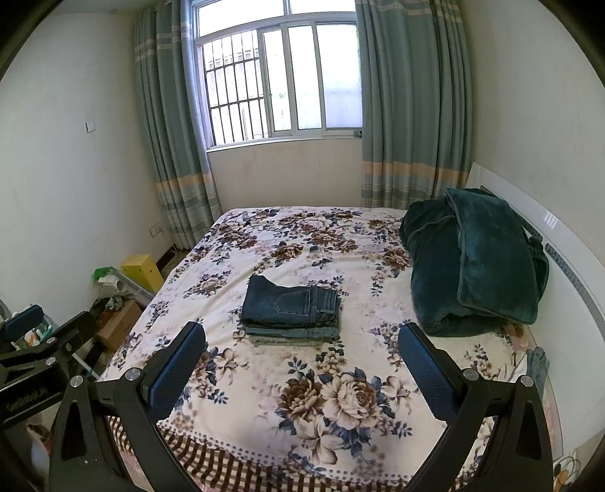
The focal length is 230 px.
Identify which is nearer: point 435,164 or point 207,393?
point 207,393

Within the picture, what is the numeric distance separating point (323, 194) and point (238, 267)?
40.04 inches

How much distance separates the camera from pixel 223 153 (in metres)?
1.790

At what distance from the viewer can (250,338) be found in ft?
2.675

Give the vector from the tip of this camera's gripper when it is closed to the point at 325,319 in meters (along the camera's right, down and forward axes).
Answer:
(0.082, 0.165, 0.607)

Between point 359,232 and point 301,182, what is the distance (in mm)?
748

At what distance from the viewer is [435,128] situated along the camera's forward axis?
4.223 feet

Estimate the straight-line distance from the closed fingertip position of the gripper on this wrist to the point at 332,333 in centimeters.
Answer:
65.8

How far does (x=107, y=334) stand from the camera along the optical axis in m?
1.151

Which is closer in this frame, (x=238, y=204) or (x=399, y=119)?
(x=399, y=119)

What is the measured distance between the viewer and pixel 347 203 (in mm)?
1854

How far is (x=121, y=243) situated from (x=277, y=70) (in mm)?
1992

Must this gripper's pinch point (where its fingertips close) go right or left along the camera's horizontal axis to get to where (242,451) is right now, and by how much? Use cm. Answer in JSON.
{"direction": "left", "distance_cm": 16.6}

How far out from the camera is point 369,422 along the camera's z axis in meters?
0.530

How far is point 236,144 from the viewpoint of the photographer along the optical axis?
1.817 metres

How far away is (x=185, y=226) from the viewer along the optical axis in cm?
215.0

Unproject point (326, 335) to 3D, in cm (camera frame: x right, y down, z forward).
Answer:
(8.6, 25.8, 74.1)

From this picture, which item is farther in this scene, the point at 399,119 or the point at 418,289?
the point at 399,119

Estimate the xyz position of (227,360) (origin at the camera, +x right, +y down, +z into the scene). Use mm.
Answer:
(-259, 363, 741)

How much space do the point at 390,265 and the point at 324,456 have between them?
2.945 feet

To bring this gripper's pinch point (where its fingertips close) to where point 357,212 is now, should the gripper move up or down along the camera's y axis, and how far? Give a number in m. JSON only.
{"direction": "up", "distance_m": 0.353}

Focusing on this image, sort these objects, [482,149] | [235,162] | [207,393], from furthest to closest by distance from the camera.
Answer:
[235,162] → [482,149] → [207,393]

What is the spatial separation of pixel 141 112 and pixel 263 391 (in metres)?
2.366

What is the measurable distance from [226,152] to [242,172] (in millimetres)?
238

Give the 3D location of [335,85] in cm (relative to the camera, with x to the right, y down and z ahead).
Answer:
(28.3, -137.7, 147.1)

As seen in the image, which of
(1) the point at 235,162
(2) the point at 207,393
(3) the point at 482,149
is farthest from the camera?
(1) the point at 235,162

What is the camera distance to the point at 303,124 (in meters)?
1.717
